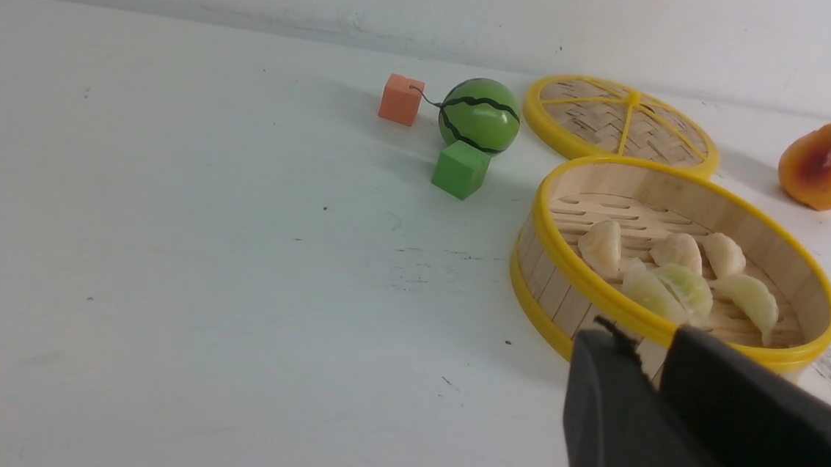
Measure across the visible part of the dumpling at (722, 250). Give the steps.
Actual size ≈ 3.7 cm
Endpoints: (713, 233), (734, 273)
Size in the image = sqrt((734 - 713)^2 + (273 - 233)^2) = 45 px
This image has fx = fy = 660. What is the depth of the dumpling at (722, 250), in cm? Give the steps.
Depth = focal length * actual size / size in the image = 660 * 3.7 / 45 = 54.3 cm
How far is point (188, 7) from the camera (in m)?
0.785
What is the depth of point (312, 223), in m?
0.516
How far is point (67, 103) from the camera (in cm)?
58.1
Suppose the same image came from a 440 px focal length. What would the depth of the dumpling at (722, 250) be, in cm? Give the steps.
Depth = focal length * actual size / size in the image = 440 * 3.7 / 45 = 36.2 cm
